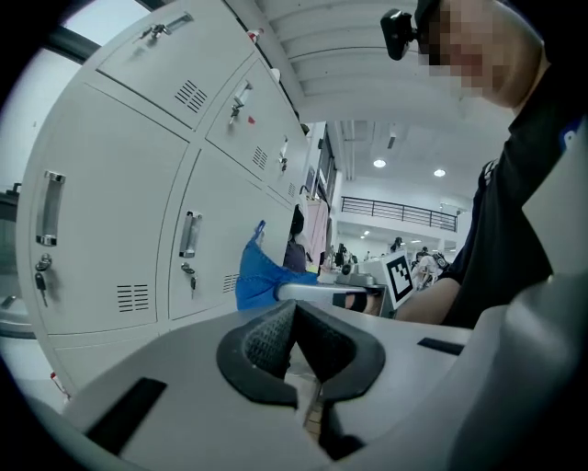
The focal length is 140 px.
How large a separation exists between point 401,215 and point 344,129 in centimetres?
399.5

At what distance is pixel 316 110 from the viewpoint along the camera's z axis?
1.297 meters

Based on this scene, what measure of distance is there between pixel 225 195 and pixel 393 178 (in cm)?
699.0

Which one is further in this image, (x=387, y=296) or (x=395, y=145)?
(x=395, y=145)

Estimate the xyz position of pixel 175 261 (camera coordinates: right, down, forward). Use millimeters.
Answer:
(-270, 64, 258)

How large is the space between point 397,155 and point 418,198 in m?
2.149

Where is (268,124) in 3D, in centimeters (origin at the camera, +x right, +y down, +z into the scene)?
(-9.9, -42.6, 45.4)

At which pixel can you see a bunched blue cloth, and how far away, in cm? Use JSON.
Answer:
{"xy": [258, 278], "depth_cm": 13.6}

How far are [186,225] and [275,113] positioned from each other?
54.7cm

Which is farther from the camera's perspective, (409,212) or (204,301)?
(409,212)

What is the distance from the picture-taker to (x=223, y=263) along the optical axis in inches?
15.56

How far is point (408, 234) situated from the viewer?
4.776 meters

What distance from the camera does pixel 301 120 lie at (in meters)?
1.422

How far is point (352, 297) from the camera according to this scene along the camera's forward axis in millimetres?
143

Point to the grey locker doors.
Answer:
(110, 212)

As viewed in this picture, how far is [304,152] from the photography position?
0.796 m

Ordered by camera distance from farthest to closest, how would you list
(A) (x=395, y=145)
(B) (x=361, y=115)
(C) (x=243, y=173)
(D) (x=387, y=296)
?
(A) (x=395, y=145) > (B) (x=361, y=115) > (C) (x=243, y=173) > (D) (x=387, y=296)

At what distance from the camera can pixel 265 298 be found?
0.135 m

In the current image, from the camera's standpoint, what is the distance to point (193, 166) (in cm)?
25.9
